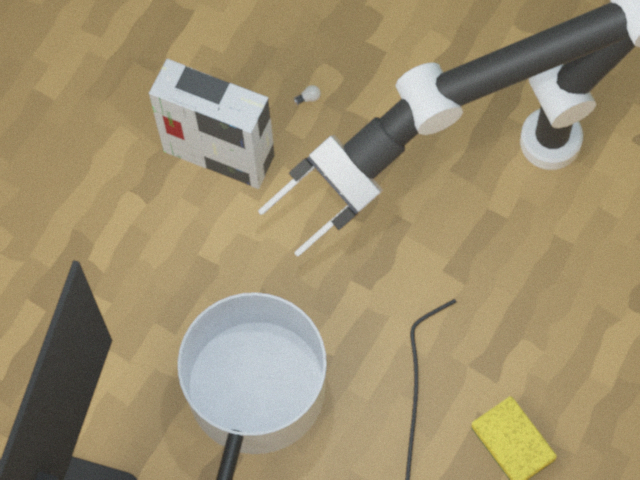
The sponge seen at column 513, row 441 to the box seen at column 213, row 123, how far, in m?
0.60
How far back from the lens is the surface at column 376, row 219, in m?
2.68
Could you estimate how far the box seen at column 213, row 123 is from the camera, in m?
2.53
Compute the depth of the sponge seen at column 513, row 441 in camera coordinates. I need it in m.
2.53
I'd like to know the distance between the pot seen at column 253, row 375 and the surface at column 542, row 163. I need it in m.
0.52
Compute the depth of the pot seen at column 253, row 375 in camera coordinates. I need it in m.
2.59
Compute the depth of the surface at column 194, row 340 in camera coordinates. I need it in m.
2.55
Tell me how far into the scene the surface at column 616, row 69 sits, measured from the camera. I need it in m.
2.75
